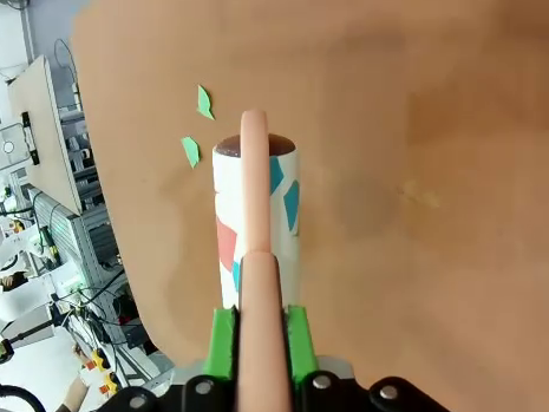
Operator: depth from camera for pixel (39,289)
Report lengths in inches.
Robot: 58.2 in
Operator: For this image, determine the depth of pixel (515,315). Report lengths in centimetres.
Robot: 20.9 cm
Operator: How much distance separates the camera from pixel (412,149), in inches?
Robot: 9.1 in
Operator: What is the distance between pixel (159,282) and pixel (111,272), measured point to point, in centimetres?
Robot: 113.6 cm
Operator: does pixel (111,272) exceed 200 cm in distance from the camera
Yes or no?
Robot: no
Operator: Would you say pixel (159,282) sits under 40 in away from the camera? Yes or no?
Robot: yes
